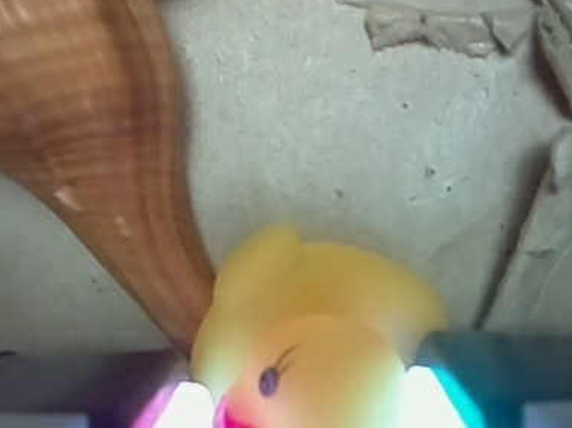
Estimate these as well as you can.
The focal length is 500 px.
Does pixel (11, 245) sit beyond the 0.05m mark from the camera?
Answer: Yes.
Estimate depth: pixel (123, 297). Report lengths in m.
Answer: Estimated at 0.073m.
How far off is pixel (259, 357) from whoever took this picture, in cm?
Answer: It's 6.5cm away.
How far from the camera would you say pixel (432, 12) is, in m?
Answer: Around 0.073m.
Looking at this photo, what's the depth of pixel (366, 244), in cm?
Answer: 7.5cm, roughly.
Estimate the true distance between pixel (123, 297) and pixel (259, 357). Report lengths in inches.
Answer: 0.9in
